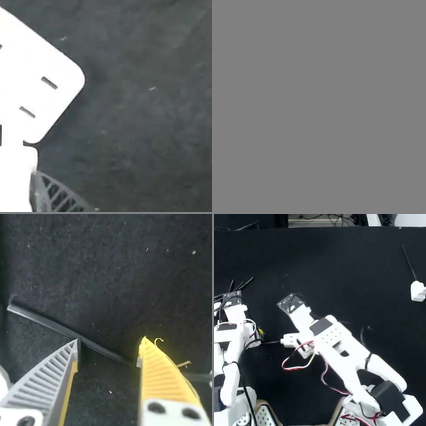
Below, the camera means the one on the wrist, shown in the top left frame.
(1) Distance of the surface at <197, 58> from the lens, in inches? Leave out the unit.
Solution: 5.7
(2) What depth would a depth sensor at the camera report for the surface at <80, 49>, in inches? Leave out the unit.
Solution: 5.5
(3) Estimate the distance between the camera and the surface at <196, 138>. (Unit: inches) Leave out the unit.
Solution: 6.0
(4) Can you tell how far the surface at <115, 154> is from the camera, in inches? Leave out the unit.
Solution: 5.9
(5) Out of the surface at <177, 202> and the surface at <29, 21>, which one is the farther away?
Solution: surface at <177, 202>
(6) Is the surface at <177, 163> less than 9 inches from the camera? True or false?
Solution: True
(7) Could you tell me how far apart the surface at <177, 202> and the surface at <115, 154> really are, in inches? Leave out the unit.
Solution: 1.2
